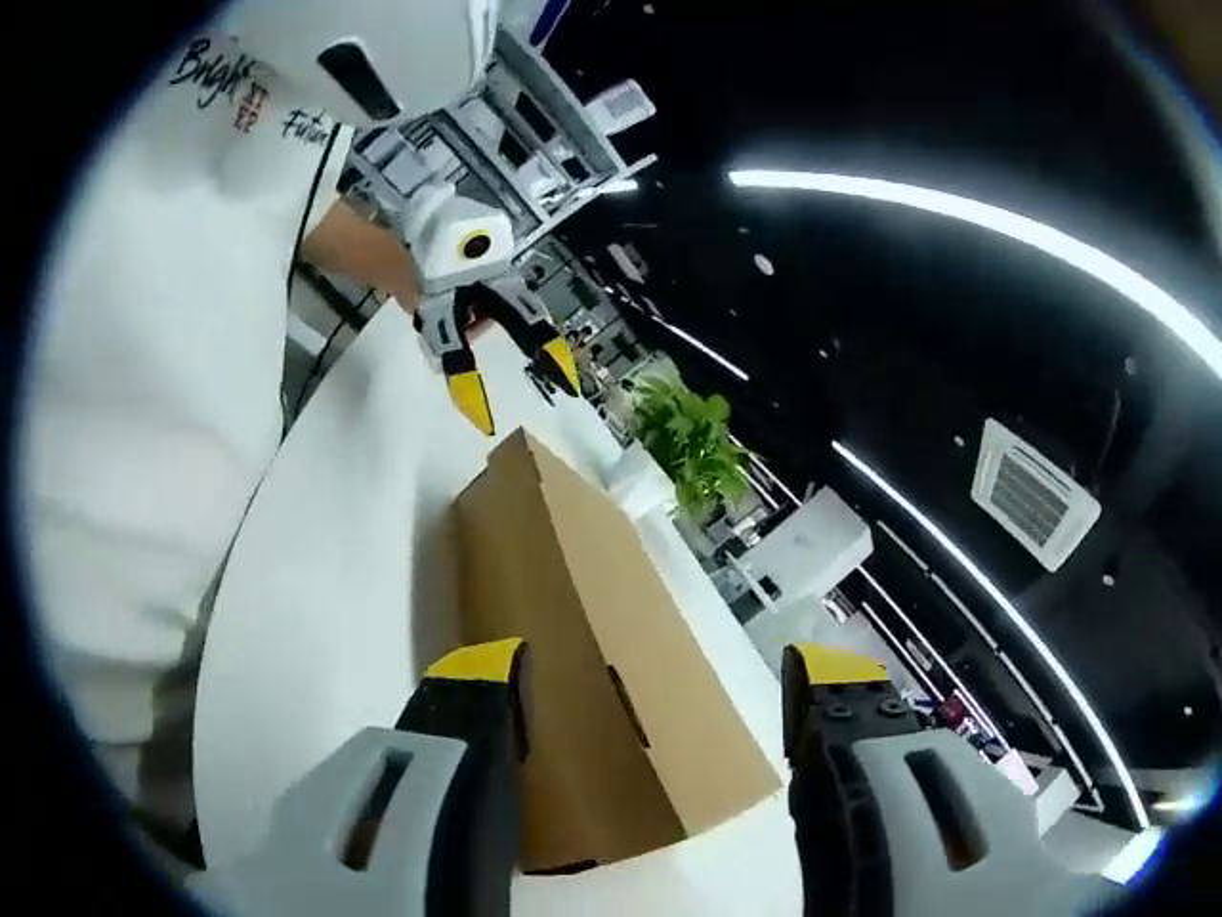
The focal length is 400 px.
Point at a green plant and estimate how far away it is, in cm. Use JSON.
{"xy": [680, 428], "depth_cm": 83.2}
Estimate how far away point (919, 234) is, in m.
1.568
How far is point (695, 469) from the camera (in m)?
0.859
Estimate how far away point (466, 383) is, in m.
0.259
